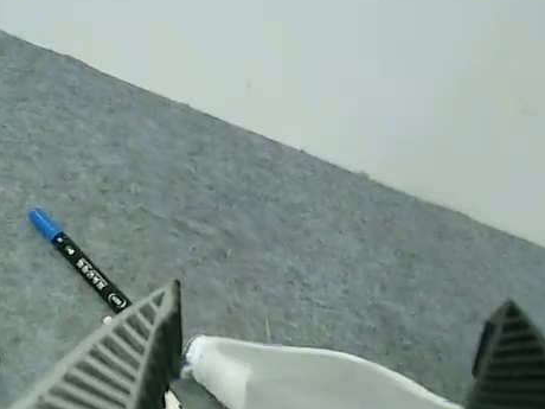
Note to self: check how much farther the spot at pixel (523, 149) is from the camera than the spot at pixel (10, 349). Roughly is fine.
Approximately 29 cm
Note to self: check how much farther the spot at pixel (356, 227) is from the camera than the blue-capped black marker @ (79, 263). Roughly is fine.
Approximately 18 cm
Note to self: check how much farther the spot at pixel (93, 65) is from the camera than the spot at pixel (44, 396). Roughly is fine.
Approximately 42 cm
